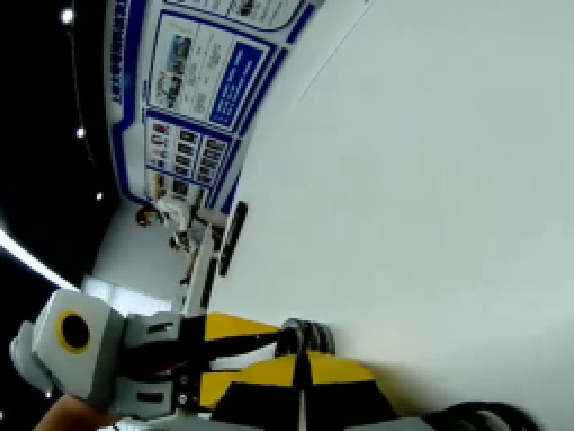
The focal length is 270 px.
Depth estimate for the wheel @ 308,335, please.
~0.4 ft

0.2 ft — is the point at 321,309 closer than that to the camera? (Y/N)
N

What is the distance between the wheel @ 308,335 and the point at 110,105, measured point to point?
~11.2 ft

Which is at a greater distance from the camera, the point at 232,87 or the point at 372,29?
the point at 232,87

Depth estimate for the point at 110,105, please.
~8.1 ft

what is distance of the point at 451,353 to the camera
~0.2 ft

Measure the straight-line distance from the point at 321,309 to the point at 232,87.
~8.4 ft

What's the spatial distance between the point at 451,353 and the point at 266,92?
~8.5 ft

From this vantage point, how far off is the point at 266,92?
~7.7 ft

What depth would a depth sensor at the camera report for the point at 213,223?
~7.5 ft

